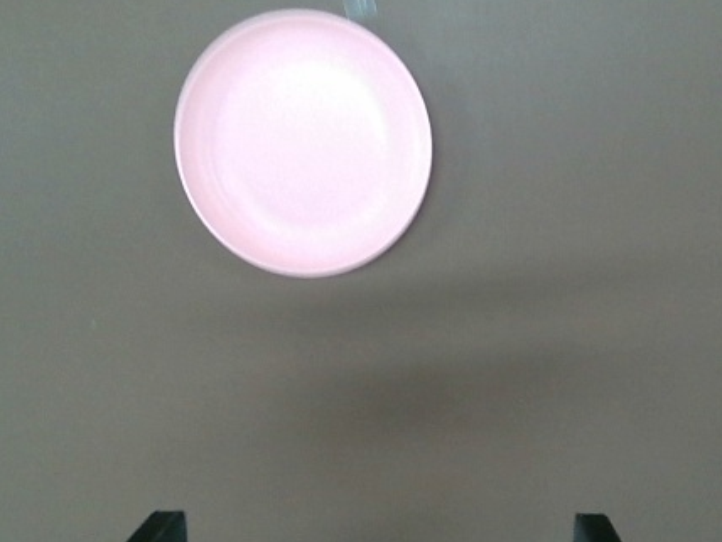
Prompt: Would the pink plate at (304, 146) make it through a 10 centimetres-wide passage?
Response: no

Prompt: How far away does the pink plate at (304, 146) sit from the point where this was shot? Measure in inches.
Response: 20.3

